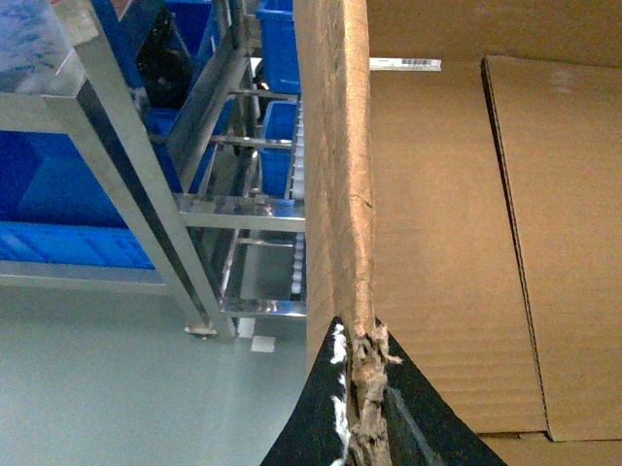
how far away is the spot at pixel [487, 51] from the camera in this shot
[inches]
12.3 in.
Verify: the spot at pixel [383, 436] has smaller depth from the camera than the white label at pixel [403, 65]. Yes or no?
Yes.
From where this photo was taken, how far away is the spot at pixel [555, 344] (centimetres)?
26.0 cm.
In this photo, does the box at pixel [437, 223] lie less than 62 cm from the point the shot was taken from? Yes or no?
Yes.
